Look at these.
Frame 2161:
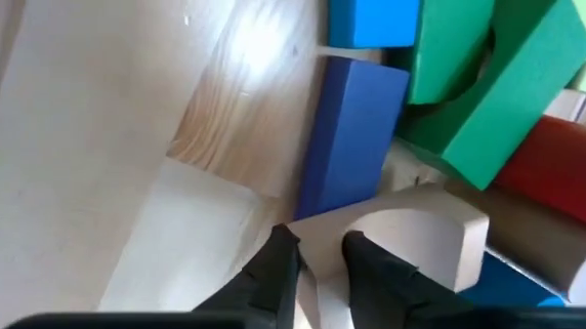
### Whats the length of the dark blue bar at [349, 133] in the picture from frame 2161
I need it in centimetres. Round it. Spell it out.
five centimetres

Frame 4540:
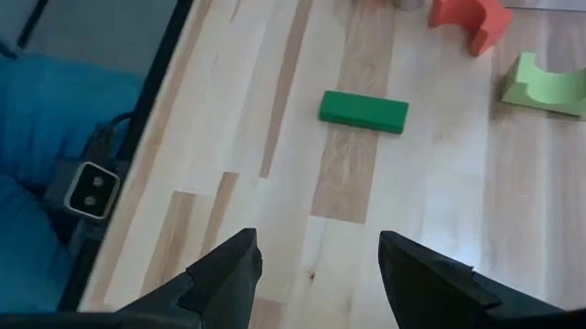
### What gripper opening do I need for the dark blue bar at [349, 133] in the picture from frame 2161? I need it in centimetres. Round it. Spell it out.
three centimetres

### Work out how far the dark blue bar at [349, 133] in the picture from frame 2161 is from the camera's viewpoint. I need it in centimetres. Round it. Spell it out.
eleven centimetres

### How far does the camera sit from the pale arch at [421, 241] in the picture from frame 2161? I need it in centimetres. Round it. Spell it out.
twelve centimetres

